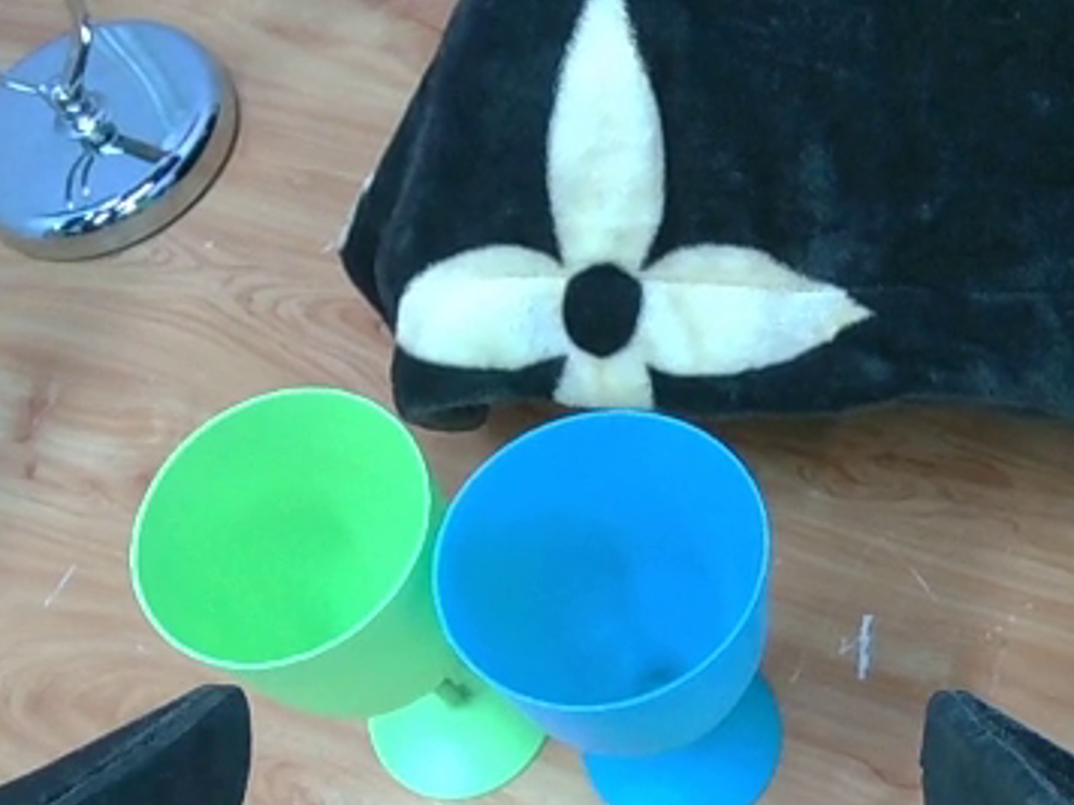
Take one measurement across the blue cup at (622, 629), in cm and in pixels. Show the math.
Real size: about 8.0 cm
Edges: (535, 717), (759, 494)
Size in pixels = sqrt((759 - 535)^2 + (717 - 494)^2) = 316 px
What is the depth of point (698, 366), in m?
0.358
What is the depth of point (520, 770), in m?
0.445
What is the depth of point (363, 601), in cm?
39.3
